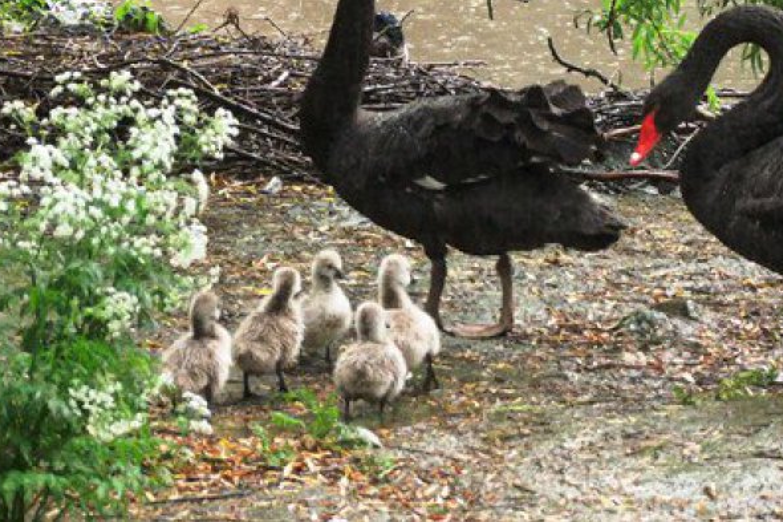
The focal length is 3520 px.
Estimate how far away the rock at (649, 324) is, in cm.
1071.1
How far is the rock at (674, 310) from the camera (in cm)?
1110.1
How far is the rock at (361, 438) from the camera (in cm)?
831.8
